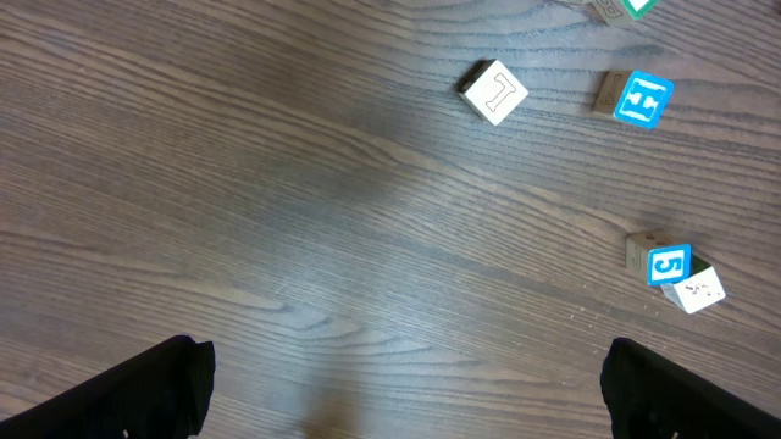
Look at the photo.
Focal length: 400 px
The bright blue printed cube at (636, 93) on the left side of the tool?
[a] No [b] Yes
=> [a] No
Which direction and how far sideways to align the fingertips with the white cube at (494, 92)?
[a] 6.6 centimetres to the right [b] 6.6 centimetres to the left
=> [a] 6.6 centimetres to the right
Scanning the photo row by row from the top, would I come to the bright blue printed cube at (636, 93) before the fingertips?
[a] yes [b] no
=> [a] yes
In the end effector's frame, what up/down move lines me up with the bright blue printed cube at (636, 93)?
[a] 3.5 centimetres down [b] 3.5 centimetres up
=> [b] 3.5 centimetres up
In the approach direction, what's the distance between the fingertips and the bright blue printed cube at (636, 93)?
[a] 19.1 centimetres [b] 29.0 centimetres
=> [a] 19.1 centimetres
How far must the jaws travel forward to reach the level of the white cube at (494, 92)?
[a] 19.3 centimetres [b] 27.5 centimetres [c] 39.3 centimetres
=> [a] 19.3 centimetres
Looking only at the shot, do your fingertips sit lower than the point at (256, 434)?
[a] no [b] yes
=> [a] no
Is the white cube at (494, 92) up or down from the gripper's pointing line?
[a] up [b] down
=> [a] up
